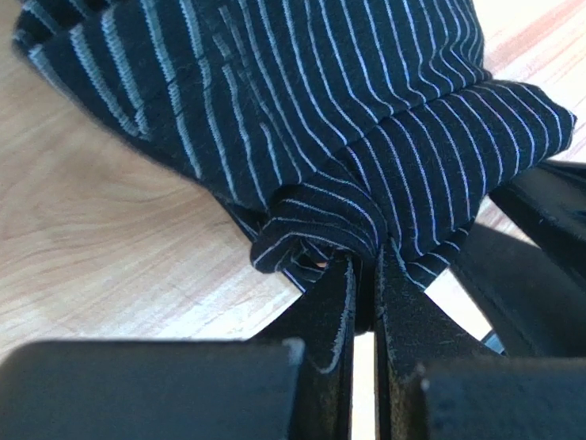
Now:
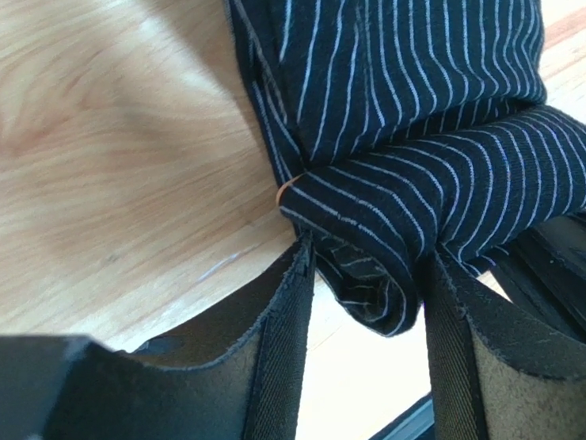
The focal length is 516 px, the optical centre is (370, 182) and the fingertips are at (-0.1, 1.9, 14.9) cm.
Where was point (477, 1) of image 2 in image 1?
[390, 38]
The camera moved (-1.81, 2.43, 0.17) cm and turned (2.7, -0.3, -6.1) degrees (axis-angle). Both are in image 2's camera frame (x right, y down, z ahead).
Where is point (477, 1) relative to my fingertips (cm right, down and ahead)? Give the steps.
Same point in image 1: (390, 38)
Lens distortion: small
Corrected for the turn = (390, 38) rotated by (-2.7, 0.3, 6.1) degrees = (406, 67)
Parallax in x = 406 - 477 = -71 px
Pixels from centre = 406 - 370 = 36 px
Depth = (focal length * move right - pixels from centre * move ahead) / parallax = (516 * (-1.81) - 36 * 0.17) / (-71) = (-933.96 - 6.12) / (-71) = -940.08 / (-71) = 13.2 cm
Right of the camera = (x - centre x) * depth / focal length = (477 - 370) * 13.2 / 516 = 2.7 cm
Down from the camera = (y - centre y) * depth / focal length = (1 - 182) * 13.2 / 516 = -4.6 cm
From the fingertips = (right, down, depth) - fingertips = (2.7, -4.6, 13.2) - (-0.1, 1.9, 14.9) = (2.8, -6.5, -1.7) cm
Would closing now pinch that exact spot? no
